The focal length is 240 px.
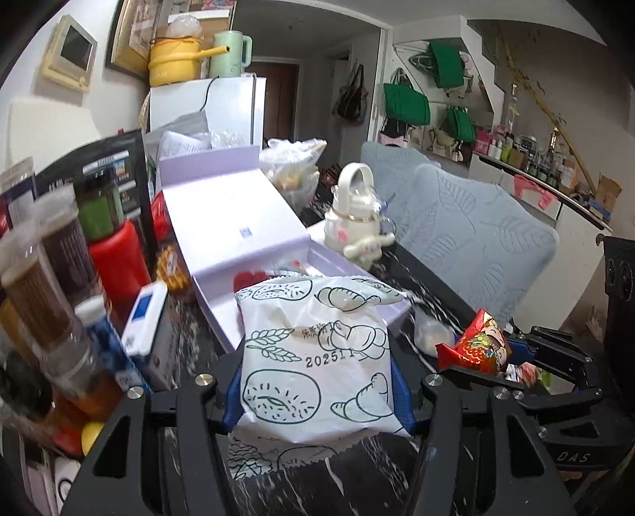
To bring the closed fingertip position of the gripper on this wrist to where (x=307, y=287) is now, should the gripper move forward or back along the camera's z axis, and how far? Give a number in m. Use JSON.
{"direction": "back", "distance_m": 0.029}

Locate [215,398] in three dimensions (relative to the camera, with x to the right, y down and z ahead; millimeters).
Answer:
(-35, 45, 71)

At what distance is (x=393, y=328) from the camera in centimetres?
30.9

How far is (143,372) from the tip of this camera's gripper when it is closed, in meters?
0.208

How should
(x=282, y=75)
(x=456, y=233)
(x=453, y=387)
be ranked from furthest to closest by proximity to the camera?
(x=282, y=75), (x=456, y=233), (x=453, y=387)

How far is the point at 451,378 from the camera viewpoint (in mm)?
106

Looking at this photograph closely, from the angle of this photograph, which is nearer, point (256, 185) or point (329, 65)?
point (256, 185)

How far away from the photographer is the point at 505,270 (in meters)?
0.436

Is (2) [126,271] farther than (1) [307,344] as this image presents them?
Yes

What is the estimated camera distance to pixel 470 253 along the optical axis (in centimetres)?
51.2

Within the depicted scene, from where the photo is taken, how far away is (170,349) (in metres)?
0.258

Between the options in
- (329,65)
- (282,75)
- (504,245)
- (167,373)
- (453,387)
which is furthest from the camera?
(282,75)

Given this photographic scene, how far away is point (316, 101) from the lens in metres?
2.806

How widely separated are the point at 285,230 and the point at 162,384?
1.038 feet

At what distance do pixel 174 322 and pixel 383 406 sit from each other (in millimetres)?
306

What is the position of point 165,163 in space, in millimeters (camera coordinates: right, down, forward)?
(-286, -199, 365)

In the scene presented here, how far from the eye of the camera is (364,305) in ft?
0.336

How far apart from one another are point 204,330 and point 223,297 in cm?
6.8

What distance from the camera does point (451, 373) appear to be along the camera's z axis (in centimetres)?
10.6

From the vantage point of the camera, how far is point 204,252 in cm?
34.7

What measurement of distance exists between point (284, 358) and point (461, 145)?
291.4 centimetres

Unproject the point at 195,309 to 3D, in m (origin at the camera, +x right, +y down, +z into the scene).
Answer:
(-0.189, 0.064, 0.345)

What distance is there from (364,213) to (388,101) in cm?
176.8

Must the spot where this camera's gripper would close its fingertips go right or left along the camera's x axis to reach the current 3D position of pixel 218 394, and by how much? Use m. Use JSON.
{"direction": "left", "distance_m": 0.034}

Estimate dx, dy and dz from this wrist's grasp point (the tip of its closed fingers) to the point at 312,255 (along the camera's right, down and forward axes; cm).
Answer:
(-0.6, -5.9, 32.0)

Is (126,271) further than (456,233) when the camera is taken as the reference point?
No

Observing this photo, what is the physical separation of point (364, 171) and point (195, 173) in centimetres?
32.8
